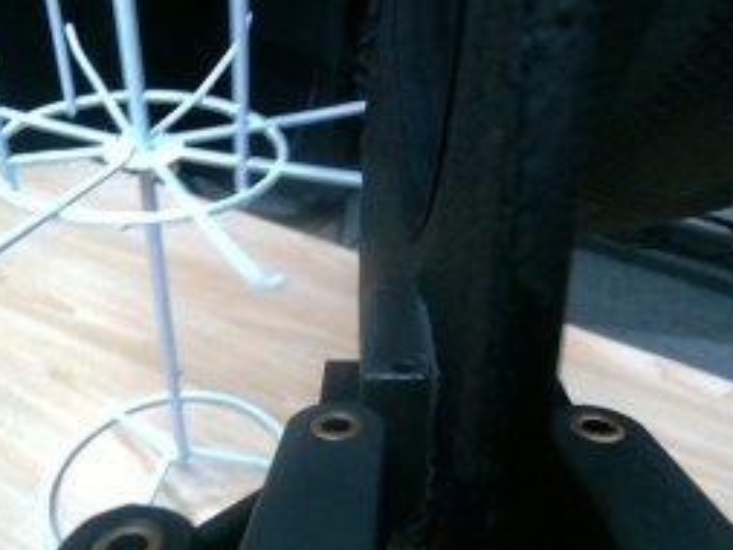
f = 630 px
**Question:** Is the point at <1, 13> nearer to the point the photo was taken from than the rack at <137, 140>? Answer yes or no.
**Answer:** no

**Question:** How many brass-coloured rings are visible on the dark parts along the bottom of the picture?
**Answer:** Three

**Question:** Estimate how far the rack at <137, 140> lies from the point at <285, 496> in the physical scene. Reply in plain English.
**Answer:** Best guess: 19 centimetres.

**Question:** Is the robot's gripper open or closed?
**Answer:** The gripper looks open, with a gap between its two dark fingers.

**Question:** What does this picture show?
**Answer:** A close-up view past dark gripper parts with brass-ringed holes shows a tall black object in the middle and a white wire stand on a light wood-look floor to the left.

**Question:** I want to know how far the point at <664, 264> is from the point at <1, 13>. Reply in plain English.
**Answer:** It comes to 173 centimetres.

